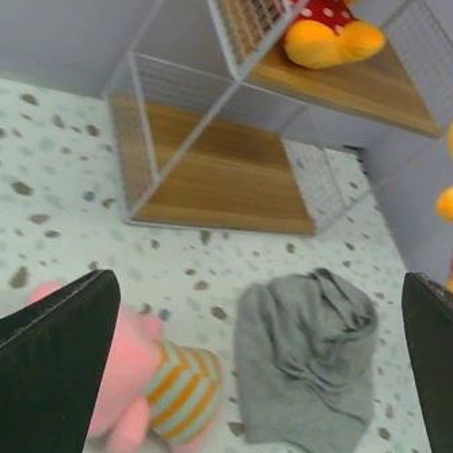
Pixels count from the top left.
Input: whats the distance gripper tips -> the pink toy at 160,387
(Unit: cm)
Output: 34.0 centimeters
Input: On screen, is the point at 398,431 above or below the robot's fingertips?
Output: below
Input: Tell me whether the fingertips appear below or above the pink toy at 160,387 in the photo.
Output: above
